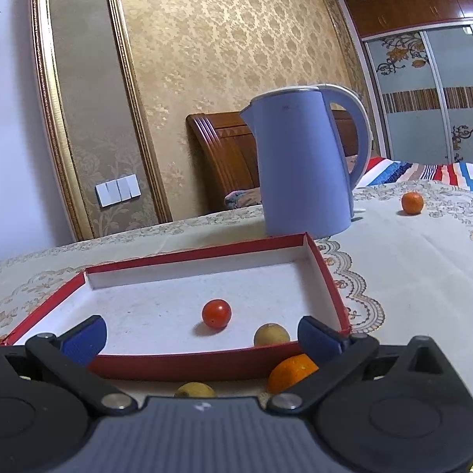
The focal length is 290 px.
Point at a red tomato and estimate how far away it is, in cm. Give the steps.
Location: (217, 313)
Edge pixels: (206, 326), (227, 303)
Apparent size = √((227 - 206)² + (326 - 303)²) = 31 px
Actual size ≈ 2.8 cm
Distance = focal length · actual size / apparent size = 290 · 2.8 / 31 = 26.2 cm
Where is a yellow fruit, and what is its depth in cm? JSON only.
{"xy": [195, 390], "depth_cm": 16.2}
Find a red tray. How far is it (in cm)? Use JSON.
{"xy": [195, 366], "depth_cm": 19.1}
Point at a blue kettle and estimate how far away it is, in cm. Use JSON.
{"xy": [304, 163], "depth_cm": 39.6}
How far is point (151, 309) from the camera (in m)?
0.323
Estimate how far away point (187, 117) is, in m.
1.294
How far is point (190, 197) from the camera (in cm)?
134.1
